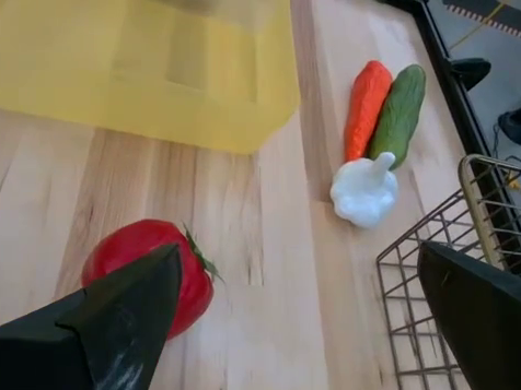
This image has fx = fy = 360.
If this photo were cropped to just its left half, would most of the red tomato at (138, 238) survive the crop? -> yes
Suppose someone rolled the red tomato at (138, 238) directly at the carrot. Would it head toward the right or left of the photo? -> right
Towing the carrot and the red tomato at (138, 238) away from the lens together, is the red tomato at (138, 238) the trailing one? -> yes
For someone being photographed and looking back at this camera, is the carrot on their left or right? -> left
